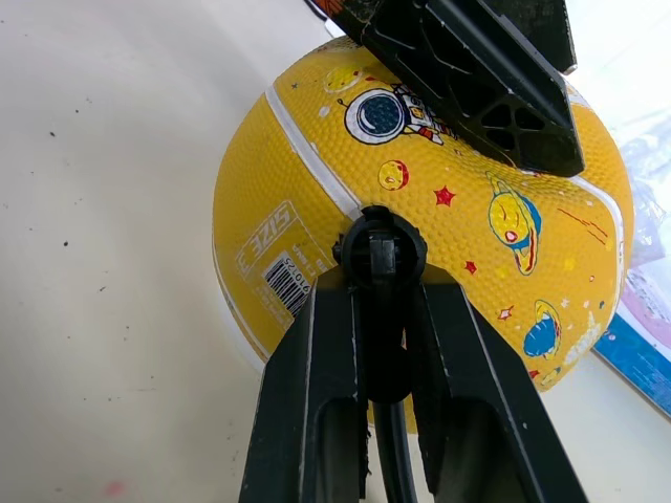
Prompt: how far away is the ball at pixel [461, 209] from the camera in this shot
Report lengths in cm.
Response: 10.7 centimetres

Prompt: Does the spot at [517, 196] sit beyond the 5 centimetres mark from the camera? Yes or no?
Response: Yes

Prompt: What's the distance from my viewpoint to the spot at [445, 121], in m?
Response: 0.112 metres

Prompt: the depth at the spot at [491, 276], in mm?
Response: 107 millimetres

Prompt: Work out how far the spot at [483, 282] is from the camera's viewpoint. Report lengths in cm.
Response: 10.6 centimetres

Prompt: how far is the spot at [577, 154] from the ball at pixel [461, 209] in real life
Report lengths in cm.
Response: 3.6 centimetres

